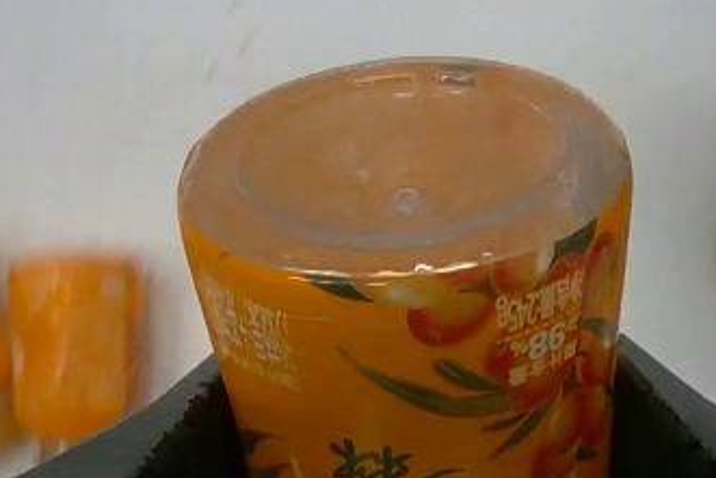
The stubby orange bottle at (416, 353) appears at a camera distance of 93mm.
